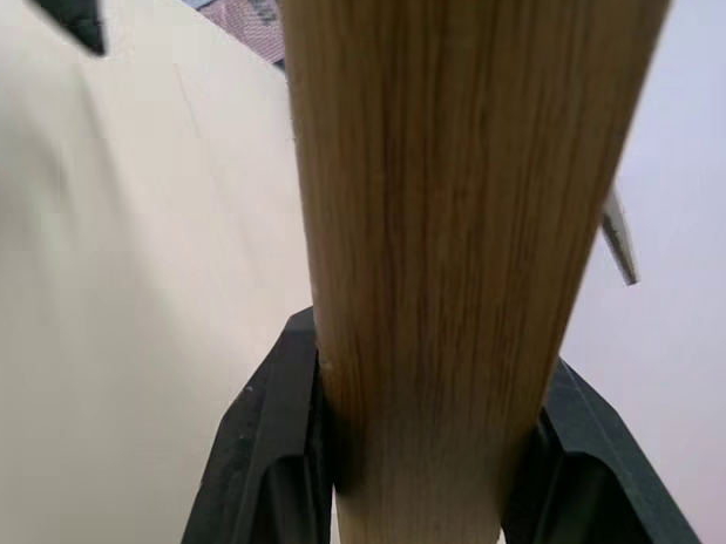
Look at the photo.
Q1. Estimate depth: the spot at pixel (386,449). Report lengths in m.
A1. 0.063m

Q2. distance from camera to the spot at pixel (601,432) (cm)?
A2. 6.1cm

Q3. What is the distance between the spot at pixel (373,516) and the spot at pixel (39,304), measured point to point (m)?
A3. 0.173m

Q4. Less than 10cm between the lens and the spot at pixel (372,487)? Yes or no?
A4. Yes

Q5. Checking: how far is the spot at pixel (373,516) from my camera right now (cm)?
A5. 7.4cm

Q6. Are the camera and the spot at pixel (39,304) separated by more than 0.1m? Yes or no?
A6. Yes

